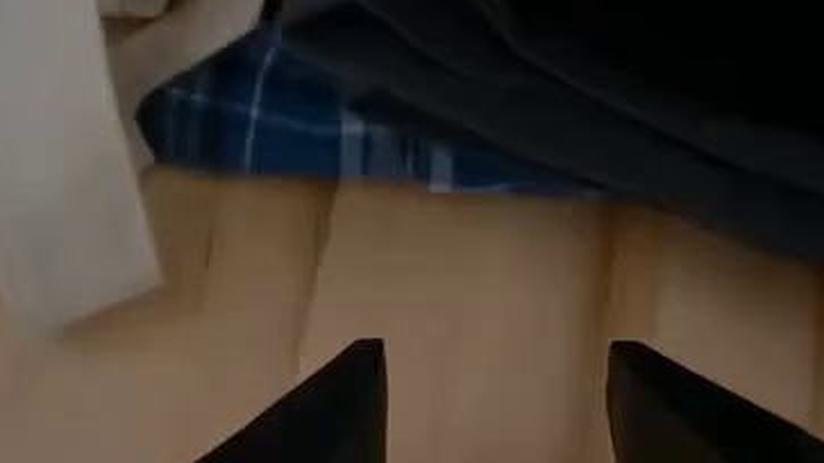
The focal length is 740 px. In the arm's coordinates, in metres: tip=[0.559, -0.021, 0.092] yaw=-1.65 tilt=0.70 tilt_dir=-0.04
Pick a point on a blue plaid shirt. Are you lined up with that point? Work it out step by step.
Blue plaid shirt: pixel (303, 137)
Spot straight below the gripper: (481, 425)
Offset right in the picture ≈ -0.046 m
Offset up in the picture ≈ 0.073 m
Picture right, in the arm's axes = (cos(yaw), sin(yaw)) = (cos(-1.65), sin(-1.65)) = (-0.079, -0.997)
Picture up, in the arm's axes = (-sin(yaw), cos(yaw)) = (0.997, -0.079)
Move = offset right × picture right + offset up × picture up = -0.046 × (-0.079, -0.997) + 0.073 × (0.997, -0.079) = (0.076, 0.040) m
Target = tip + move = (0.559, -0.021) + (0.076, 0.040) = (0.635, 0.019) m
Distance to move = √(0.076² + 0.040²) = 0.086 m
Lined up (within 0.02 m)? 0.086 ≥ 0.02, so no
